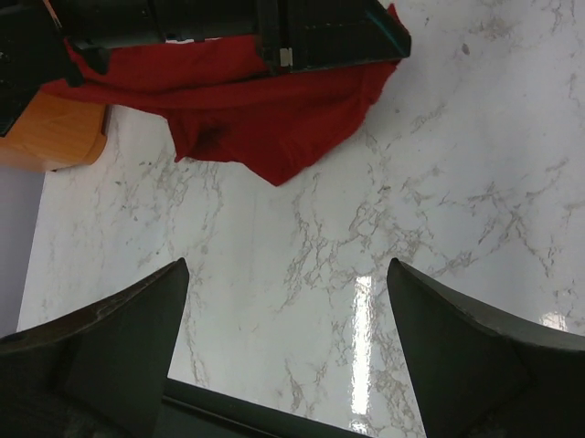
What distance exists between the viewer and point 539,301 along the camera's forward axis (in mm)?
269

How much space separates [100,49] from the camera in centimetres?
21.9

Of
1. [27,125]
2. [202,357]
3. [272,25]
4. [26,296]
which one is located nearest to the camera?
[272,25]

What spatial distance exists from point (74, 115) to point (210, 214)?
34.2cm

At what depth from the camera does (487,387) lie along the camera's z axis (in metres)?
0.07

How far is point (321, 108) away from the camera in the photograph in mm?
374

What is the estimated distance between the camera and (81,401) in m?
0.07

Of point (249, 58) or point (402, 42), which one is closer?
point (402, 42)

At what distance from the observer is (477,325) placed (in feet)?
0.27

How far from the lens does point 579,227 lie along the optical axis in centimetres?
26.4

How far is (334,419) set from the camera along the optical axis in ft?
1.11

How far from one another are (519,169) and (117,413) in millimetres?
322

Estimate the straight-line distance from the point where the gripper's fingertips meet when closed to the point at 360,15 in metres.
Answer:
0.17

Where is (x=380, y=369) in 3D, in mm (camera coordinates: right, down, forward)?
(82, 136, 323)

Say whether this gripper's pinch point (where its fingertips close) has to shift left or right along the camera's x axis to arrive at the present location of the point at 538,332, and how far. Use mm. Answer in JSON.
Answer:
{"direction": "right", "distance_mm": 55}

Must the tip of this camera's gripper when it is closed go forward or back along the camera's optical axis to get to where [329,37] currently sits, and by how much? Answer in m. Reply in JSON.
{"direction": "forward", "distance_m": 0.073}

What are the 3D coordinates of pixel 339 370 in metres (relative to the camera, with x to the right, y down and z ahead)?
(0.047, 0.146, 0.343)

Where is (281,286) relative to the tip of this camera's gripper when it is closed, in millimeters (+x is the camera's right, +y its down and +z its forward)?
(-9, 54, 247)

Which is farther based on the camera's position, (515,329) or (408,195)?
(408,195)

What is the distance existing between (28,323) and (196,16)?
29.30 inches

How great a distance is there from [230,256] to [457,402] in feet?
1.22

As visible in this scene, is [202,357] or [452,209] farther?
[202,357]

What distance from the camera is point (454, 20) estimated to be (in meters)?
0.34

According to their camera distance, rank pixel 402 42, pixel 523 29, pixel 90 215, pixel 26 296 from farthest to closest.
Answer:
pixel 26 296 → pixel 90 215 → pixel 523 29 → pixel 402 42

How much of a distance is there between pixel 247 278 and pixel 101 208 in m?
0.36

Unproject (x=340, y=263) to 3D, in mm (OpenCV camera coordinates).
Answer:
(50, 44, 363)

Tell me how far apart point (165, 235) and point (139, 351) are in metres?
0.43
